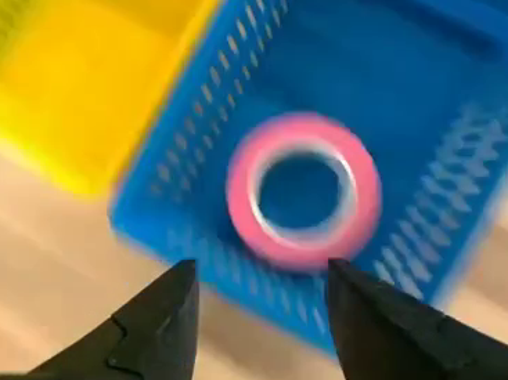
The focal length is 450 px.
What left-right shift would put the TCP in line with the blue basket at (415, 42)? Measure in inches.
3.0 right
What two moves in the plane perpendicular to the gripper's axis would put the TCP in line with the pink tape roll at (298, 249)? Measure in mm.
18 right and 25 down
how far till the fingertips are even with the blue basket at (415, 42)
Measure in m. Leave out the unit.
0.121
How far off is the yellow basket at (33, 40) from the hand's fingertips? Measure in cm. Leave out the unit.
18.5
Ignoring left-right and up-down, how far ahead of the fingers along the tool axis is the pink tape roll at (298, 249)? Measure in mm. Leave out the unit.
63
